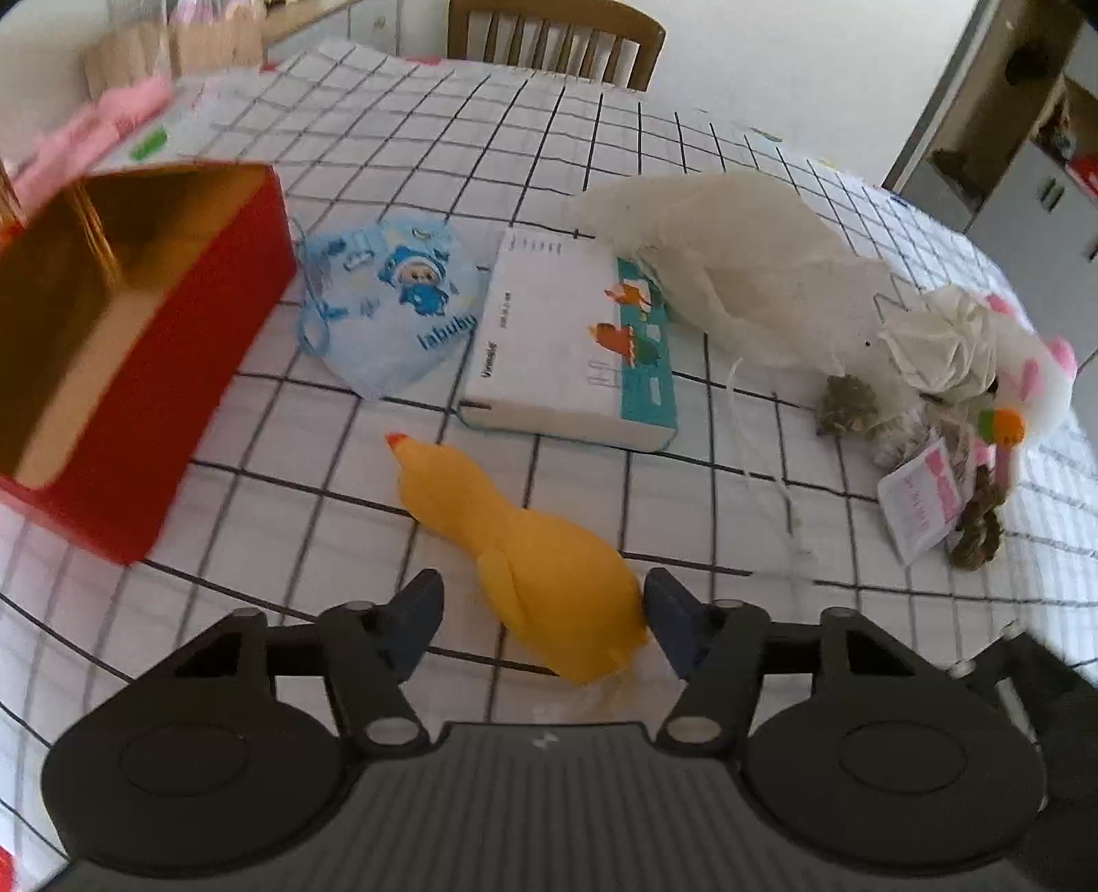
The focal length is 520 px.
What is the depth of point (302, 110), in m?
0.337
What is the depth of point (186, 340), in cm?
16.1
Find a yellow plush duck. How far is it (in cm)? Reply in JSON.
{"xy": [558, 587], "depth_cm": 13.9}
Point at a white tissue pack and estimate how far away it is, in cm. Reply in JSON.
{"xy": [569, 357], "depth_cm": 20.5}
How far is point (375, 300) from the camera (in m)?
0.224
